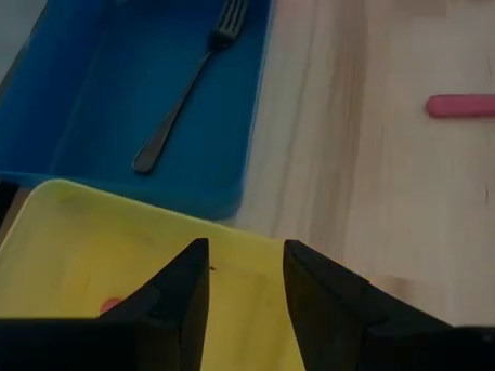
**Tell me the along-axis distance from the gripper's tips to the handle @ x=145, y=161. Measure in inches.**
Around 7.3 inches to go.

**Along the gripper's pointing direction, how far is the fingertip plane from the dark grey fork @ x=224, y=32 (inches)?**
About 10.1 inches, forward only.

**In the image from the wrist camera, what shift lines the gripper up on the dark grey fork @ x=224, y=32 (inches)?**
Correction is 0.4 inches left and 3.5 inches up.

